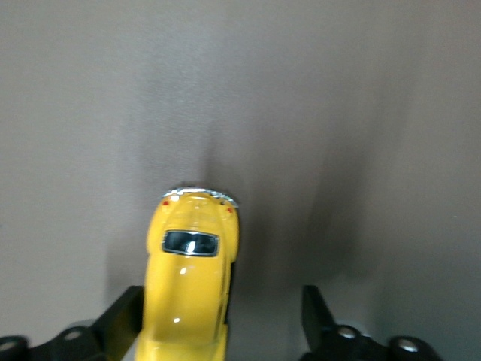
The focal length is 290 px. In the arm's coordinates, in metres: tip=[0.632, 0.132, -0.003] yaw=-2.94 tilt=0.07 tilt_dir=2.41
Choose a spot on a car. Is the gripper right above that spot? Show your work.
Car: pixel (192, 279)
Where the gripper would land: (224, 293)
Error right in the picture ~ -0.013 m
Error up in the picture ~ 0.024 m
Picture right, in the arm's axes = (cos(yaw), sin(yaw)) = (cos(-2.94), sin(-2.94)) = (-0.980, -0.200)
Picture up, in the arm's axes = (-sin(yaw), cos(yaw)) = (0.200, -0.980)
Move = error right * picture right + error up * picture up = -0.013 * (-0.980, -0.200) + 0.024 * (0.200, -0.980) = (0.018, -0.021) m
Goal = tip + move = (0.632, 0.132) + (0.018, -0.021) = (0.650, 0.111) m
Length of the move = sqrt(0.018**2 + (-0.021)**2) = 0.028 m
Lined up (within 0.02 m)? 0.028 >= 0.02, so no
